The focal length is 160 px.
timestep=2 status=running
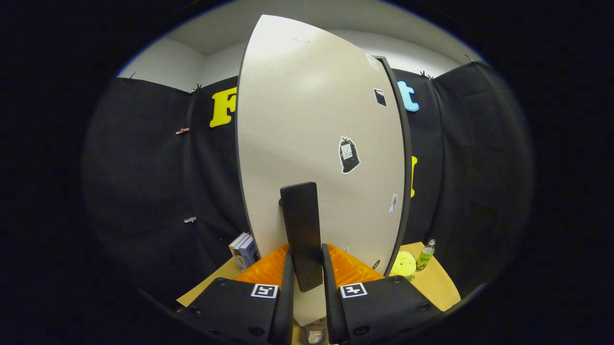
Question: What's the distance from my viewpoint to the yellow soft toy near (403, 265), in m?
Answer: I'd say 0.510 metres.

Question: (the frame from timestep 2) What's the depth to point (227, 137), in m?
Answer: About 0.868 metres from the camera.

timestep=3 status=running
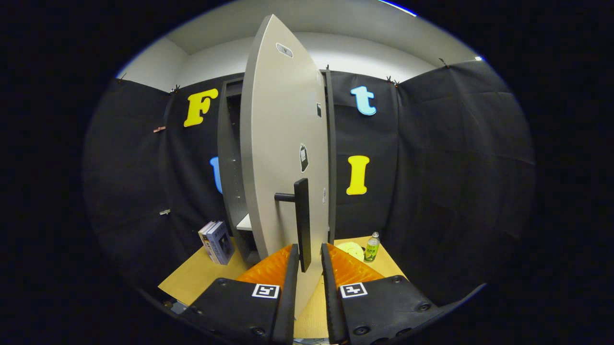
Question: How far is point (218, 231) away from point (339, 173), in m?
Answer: That's roughly 0.849 metres.

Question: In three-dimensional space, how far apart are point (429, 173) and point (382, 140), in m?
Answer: roughly 0.441 metres

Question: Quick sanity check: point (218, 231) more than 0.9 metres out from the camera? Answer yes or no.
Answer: no

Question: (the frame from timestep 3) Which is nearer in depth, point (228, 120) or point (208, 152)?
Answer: Looks like point (228, 120).

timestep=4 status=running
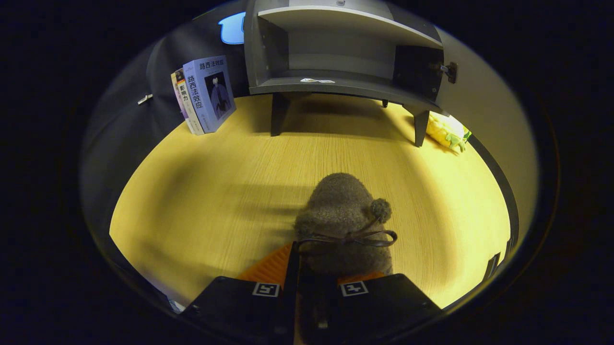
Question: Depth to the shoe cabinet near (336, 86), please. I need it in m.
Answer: 0.199 metres, roughly.

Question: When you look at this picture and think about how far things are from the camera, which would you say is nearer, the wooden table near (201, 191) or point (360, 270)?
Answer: Point (360, 270) is closer.

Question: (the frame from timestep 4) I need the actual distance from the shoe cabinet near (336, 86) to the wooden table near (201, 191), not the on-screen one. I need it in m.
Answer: Around 0.285 metres.

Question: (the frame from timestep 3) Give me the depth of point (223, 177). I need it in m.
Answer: 0.466 metres or so.

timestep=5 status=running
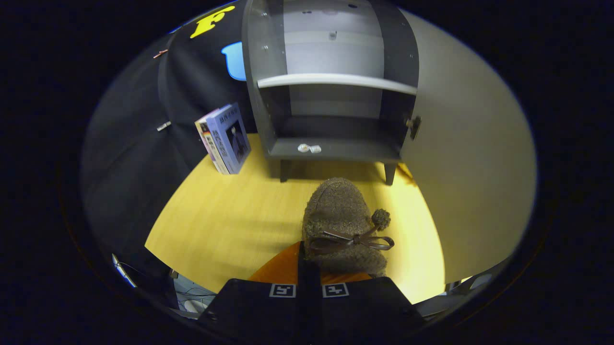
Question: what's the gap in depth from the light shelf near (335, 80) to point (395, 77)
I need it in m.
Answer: By about 0.072 metres.

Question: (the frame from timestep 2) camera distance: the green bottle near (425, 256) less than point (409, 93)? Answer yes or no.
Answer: yes

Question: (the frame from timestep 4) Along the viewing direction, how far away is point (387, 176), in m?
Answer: It's about 0.237 metres away.

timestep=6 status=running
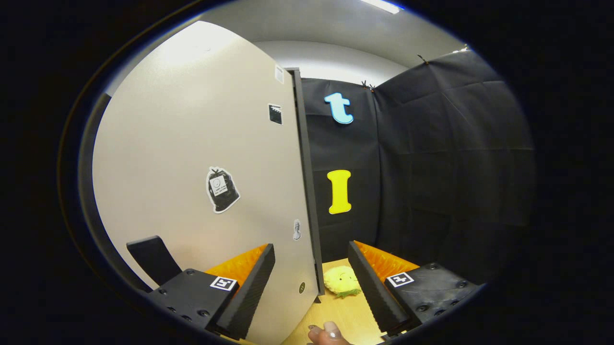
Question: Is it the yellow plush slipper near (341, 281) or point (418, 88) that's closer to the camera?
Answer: The yellow plush slipper near (341, 281) is closest.

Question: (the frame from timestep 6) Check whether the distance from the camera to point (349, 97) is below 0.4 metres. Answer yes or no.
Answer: no

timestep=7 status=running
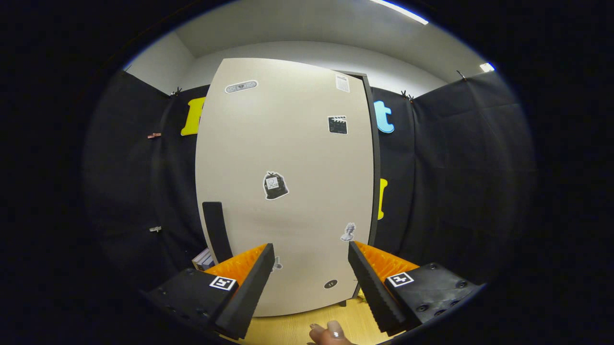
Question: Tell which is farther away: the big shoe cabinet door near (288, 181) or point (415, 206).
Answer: It would be point (415, 206).

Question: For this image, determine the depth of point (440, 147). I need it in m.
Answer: 0.740 metres from the camera.

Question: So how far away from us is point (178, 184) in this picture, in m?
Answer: About 0.716 metres.

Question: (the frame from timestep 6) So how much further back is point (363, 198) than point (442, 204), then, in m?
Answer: My estimate is 0.432 metres.

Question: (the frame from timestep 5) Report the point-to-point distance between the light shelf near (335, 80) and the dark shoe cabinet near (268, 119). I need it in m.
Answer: I get 0.187 metres.

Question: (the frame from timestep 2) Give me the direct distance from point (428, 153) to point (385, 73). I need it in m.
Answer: approx 0.812 metres

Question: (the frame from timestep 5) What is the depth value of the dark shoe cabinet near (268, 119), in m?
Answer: Roughly 0.343 metres.

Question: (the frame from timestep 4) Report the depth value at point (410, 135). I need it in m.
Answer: I'd say 0.326 metres.

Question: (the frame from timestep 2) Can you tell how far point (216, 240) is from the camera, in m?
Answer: It's about 0.909 metres away.

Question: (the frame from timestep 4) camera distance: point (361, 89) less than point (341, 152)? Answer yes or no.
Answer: yes

